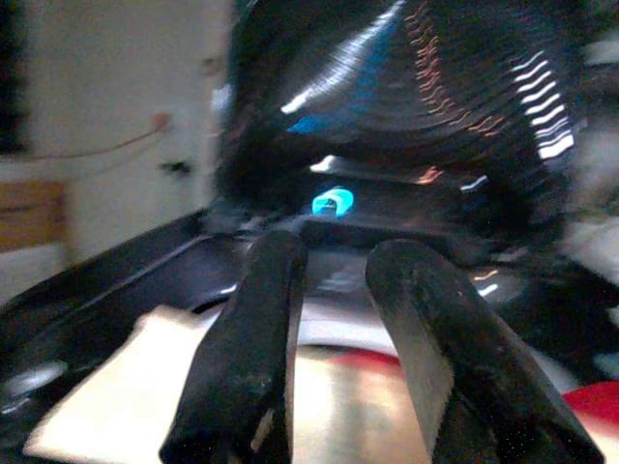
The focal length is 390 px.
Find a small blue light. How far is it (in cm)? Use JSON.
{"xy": [342, 197], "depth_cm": 53.9}
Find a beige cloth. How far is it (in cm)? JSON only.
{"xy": [114, 418], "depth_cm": 19.8}
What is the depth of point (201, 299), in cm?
49.4
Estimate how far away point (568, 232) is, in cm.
50.4
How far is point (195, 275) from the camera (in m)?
0.497
